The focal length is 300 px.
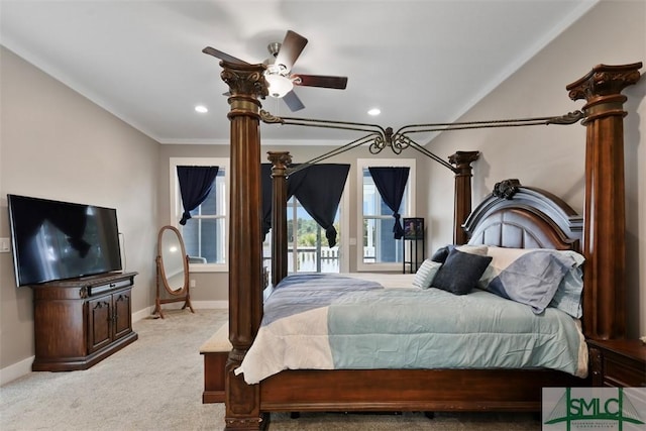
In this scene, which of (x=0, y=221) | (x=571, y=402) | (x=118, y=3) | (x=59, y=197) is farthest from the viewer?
(x=59, y=197)

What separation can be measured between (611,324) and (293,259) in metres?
4.24

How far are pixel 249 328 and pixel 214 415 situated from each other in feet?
2.77

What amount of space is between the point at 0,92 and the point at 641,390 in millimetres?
4691

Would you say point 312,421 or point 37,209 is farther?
point 37,209

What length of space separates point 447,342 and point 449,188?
2.92 metres

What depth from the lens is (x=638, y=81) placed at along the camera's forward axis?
1736mm

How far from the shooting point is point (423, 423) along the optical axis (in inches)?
79.7

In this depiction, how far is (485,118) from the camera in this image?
3.37 meters

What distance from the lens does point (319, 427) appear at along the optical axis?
6.52ft

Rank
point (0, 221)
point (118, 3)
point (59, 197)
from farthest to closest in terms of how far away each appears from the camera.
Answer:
point (59, 197), point (0, 221), point (118, 3)

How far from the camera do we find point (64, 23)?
2.32 meters

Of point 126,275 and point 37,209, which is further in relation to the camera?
point 126,275

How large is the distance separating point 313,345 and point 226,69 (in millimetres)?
1685

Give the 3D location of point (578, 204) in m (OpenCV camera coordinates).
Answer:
(1.79, -0.08, 2.13)

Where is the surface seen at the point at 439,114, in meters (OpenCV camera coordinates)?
(1.56, -1.35, 4.08)

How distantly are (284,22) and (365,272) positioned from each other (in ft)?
13.1

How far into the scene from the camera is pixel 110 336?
3.24 meters

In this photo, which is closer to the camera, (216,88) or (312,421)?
(312,421)

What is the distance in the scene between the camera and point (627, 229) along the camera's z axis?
5.90 ft

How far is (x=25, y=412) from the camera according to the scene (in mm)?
2172

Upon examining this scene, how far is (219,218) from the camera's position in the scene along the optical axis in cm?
541

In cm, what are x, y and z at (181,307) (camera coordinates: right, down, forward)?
(-236, 153, 507)
